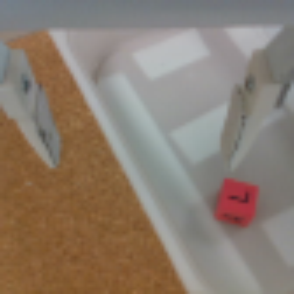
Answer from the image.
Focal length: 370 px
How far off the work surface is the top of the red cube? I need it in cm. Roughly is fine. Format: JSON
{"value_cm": 4}
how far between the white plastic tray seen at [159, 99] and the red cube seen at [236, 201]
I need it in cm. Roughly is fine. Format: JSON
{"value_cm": 17}
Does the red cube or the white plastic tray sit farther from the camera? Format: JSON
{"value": "white plastic tray"}
